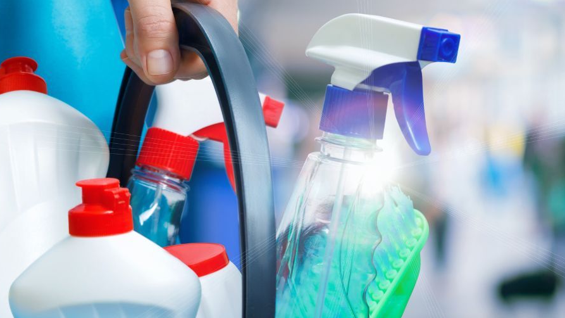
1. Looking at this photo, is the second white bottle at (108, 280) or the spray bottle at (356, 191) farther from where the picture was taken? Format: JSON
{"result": "spray bottle"}
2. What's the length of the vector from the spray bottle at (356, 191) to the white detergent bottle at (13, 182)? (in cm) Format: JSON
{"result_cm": 23.9}
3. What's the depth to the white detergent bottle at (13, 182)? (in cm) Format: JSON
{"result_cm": 69.5}
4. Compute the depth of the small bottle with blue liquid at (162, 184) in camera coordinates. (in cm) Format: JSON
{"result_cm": 76.5}
